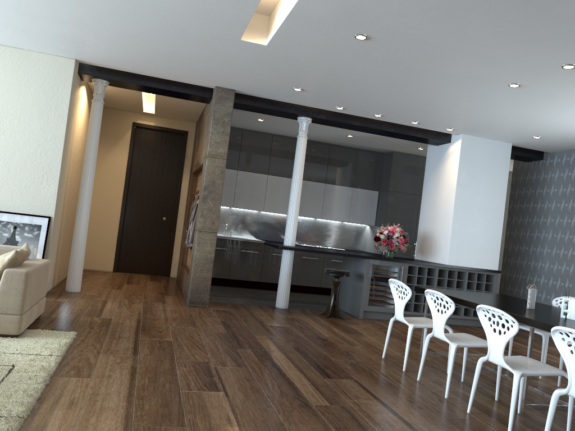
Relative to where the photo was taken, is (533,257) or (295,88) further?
(533,257)

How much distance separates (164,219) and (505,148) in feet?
20.2

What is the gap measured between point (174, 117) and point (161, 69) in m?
3.03

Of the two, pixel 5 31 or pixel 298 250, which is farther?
pixel 298 250

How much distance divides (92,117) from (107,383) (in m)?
4.39

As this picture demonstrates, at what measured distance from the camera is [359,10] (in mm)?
3962

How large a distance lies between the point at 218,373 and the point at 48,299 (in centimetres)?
314

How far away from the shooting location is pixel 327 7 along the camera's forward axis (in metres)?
3.97

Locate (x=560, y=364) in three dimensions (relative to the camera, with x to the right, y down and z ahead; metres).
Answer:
(2.64, 1.44, 4.82)

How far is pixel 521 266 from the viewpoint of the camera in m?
8.72

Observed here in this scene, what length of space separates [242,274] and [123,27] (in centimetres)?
520

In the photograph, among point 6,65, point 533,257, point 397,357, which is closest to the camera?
point 397,357

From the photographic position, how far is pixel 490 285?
318 inches

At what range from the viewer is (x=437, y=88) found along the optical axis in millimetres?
5705

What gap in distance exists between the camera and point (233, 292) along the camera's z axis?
847 cm

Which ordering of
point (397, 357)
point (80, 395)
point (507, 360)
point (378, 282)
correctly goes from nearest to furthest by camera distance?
point (80, 395) → point (507, 360) → point (397, 357) → point (378, 282)

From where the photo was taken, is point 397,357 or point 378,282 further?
point 378,282

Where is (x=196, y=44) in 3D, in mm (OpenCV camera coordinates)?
(-952, -1790, 5196)

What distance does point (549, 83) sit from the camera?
5.08 metres

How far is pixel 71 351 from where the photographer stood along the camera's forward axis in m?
4.03

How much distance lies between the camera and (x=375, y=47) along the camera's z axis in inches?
185

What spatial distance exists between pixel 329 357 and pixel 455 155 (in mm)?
4425

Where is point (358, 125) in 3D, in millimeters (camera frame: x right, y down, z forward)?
(1087, -1379, 7620)
